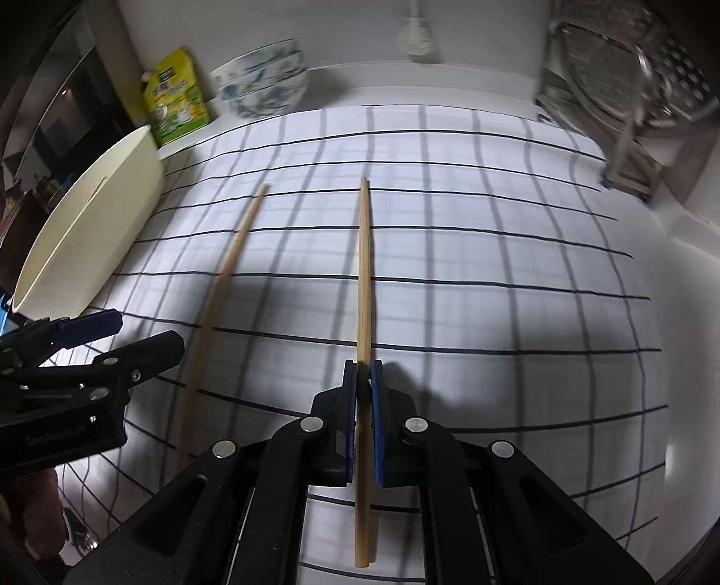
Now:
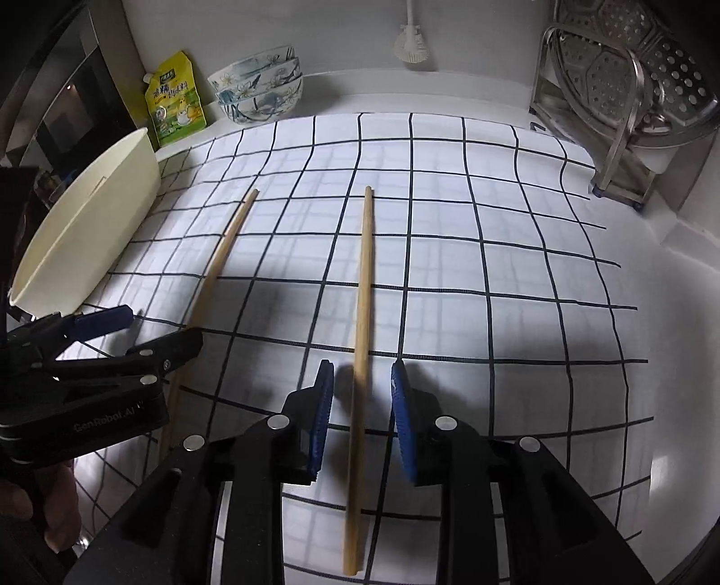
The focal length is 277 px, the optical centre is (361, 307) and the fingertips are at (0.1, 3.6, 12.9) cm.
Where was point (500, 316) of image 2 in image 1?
[524, 307]
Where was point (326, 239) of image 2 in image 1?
[343, 232]
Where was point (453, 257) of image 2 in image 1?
[473, 249]
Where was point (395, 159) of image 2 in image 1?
[409, 151]
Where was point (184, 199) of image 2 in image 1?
[190, 196]
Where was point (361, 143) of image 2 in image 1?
[371, 135]
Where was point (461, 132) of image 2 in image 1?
[473, 124]
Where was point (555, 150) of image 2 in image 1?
[566, 142]
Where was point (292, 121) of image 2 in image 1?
[299, 115]
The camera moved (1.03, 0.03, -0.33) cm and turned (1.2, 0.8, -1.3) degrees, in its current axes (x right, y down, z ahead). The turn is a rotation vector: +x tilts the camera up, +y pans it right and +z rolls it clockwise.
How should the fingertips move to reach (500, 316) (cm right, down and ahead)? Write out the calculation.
Same point in image 1: (524, 307)
Lens distortion: too large to triangulate
Estimated depth ~ 13.7 cm
Right of the camera ~ 7.5 cm
Down from the camera ~ 0.5 cm
Offset = (right, down, depth) - fingertips = (7.5, 0.5, 13.7) - (0.1, 3.6, 12.9) = (7.4, -3.1, 0.8) cm
Is that point where the fingertips would close? no
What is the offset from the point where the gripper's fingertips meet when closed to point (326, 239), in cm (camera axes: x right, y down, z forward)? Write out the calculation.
Same point in image 1: (343, 232)
Lens distortion: small
With the camera's turn undone = (343, 232) rotated by (-1.2, -0.8, 1.3) degrees = (341, 238)
Shift in x = 341 - 326 = 15 px
Pixels from centre = 341 - 361 = -20 px
Depth = (focal length * move right - pixels from centre * move ahead) / shift = (277 * 1.03 - (-20) * (-0.33)) / 15 = (285.31 - 6.6) / 15 = 278.71 / 15 = 18.6 cm
Right of the camera ~ -2.4 cm
Down from the camera ~ -4.7 cm
Offset = (right, down, depth) - fingertips = (-2.4, -4.7, 18.6) - (0.1, 3.6, 12.9) = (-2.5, -8.3, 5.7) cm
Is that point where the fingertips would close? no
